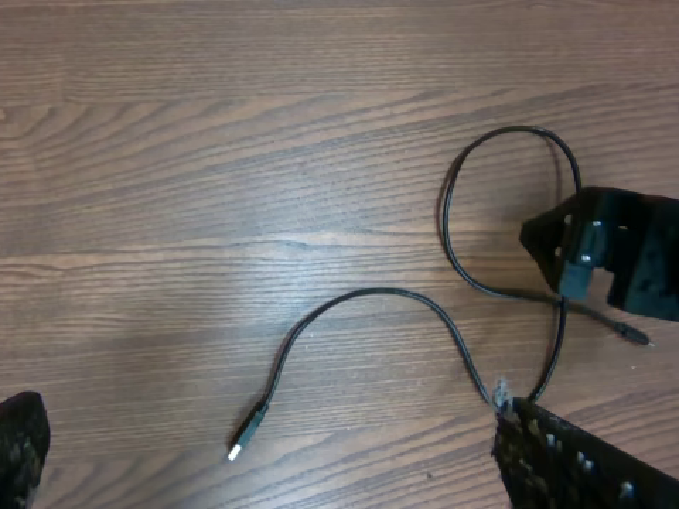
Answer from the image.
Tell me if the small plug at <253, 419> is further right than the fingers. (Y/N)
N
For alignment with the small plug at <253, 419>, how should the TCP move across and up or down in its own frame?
left: 0.017 m, down: 0.199 m
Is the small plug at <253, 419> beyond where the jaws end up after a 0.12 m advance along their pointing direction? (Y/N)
Y
